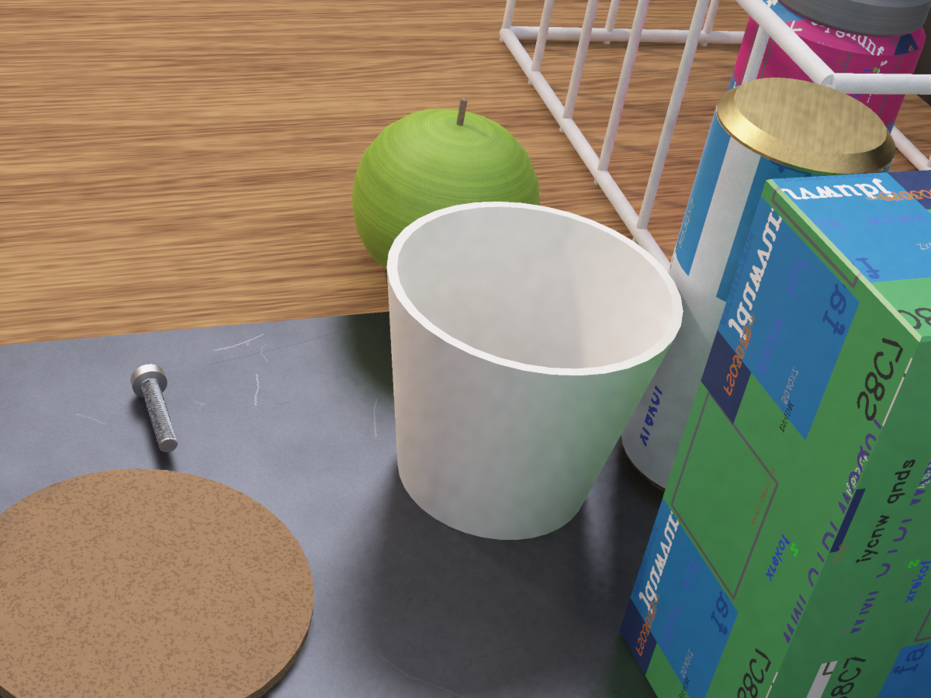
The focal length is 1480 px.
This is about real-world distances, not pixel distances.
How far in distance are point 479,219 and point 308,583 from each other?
0.420ft

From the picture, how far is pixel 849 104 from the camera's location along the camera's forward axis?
0.438 m

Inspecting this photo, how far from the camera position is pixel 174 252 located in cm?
55.8

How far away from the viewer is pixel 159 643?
1.316 ft

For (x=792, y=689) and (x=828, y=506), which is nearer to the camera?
(x=828, y=506)

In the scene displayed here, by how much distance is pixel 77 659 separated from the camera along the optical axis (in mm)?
392

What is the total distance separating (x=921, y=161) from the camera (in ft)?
2.314

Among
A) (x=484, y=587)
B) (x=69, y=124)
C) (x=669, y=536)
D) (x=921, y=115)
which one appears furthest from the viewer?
(x=921, y=115)

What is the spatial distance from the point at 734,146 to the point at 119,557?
0.211m

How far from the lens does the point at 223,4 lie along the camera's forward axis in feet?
2.417

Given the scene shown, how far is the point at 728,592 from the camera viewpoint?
0.378 meters

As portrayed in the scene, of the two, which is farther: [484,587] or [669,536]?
[484,587]

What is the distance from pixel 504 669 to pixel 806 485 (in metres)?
0.118

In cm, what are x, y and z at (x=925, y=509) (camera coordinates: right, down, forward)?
(10.5, 3.7, 33.9)

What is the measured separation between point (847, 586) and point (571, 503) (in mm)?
127

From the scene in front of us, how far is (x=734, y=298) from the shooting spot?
363 mm

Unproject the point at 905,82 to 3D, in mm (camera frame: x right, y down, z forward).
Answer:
(143, -87, 482)

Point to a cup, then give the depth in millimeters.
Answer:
(526,308), 489 millimeters
